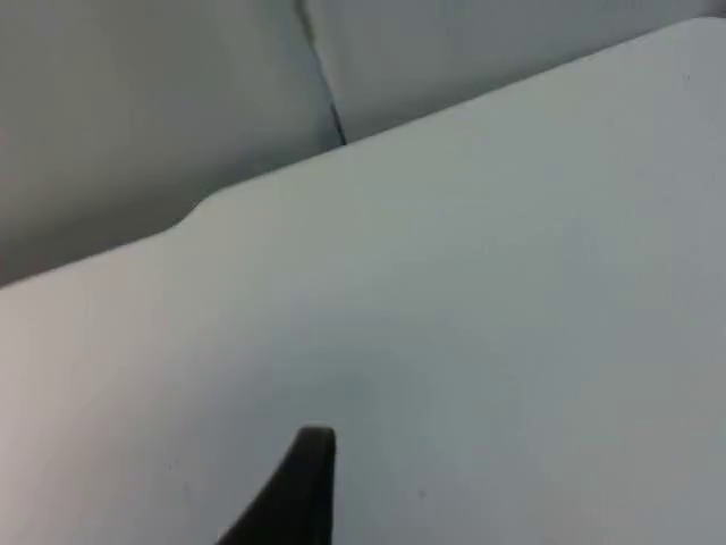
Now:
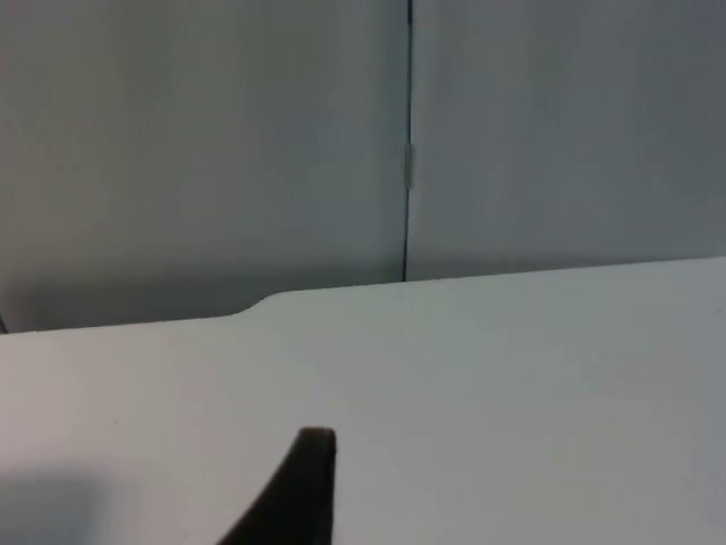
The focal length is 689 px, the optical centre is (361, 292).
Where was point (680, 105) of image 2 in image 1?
out of view
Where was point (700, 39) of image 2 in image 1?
out of view
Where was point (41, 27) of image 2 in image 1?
out of view
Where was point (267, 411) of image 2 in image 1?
[222, 321]
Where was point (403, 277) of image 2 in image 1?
[341, 142]
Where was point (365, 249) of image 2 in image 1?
[291, 120]
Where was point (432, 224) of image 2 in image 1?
[355, 72]
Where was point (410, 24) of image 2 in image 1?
out of view
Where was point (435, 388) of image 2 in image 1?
[395, 251]
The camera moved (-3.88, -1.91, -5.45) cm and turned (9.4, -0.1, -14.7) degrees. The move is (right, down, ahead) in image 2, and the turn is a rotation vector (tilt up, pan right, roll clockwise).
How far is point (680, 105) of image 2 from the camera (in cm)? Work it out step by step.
Match in image 1: out of view, so can't triangulate
Estimated depth ~ 62.1 cm
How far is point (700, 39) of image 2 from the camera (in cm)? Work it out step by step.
Match in image 1: out of view, so can't triangulate
Estimated depth ~ 58.5 cm
